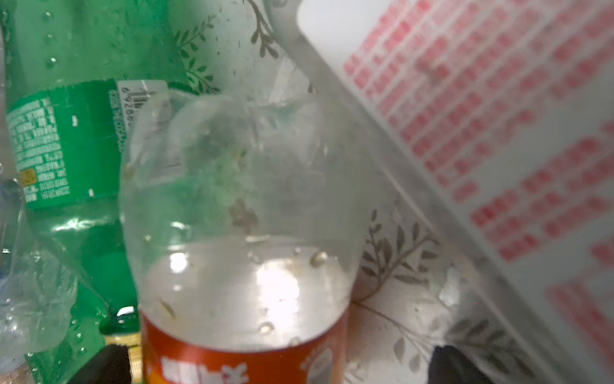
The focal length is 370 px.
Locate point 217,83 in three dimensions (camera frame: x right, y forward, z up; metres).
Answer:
(-0.036, 0.139, 0.040)

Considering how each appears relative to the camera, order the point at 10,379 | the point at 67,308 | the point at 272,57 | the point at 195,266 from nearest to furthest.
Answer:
the point at 195,266, the point at 272,57, the point at 67,308, the point at 10,379

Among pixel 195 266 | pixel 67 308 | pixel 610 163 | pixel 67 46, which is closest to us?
pixel 610 163

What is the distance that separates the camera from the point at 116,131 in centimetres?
10.3

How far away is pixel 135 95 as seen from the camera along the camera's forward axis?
106 mm

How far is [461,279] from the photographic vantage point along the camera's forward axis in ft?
0.34

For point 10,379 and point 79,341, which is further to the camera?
point 10,379

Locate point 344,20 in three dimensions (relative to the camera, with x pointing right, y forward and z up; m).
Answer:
(0.006, 0.060, 0.027)

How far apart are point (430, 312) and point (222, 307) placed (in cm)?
6.4

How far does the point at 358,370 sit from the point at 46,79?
130 mm

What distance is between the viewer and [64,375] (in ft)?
0.51

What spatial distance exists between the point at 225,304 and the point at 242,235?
13 mm

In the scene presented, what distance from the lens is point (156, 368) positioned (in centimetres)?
8.3

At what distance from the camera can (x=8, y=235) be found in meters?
0.13

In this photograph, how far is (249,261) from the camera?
0.08 metres

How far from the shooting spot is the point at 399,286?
0.12 metres

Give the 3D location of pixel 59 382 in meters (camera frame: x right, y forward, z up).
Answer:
(-0.107, 0.158, -0.076)

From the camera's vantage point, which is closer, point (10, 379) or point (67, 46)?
point (67, 46)

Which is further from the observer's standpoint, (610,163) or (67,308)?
(67,308)

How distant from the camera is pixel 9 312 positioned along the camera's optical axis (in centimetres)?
12.9

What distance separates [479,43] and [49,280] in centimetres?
16.1

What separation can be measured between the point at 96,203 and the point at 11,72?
0.05m

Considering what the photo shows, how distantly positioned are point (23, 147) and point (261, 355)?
0.299ft
